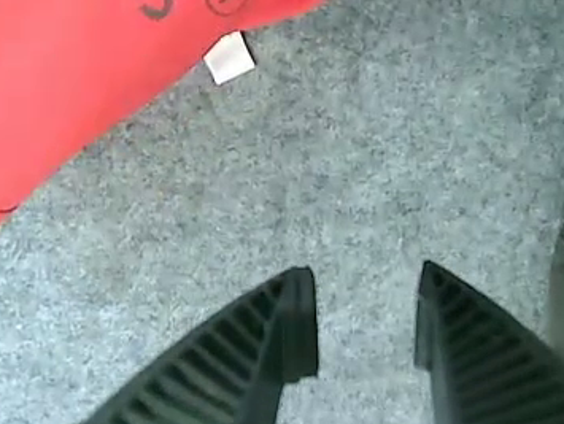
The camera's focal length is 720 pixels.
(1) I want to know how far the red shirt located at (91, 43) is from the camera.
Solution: 0.180 m
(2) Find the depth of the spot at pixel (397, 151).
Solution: 0.230 m
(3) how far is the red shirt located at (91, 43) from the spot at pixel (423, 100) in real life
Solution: 0.102 m
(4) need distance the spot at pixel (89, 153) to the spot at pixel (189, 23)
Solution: 0.080 m
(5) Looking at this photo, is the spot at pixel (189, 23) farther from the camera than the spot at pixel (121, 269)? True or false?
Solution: False
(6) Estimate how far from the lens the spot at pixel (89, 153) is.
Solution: 0.243 m
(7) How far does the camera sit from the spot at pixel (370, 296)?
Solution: 0.244 m
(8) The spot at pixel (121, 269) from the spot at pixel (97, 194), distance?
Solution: 0.027 m
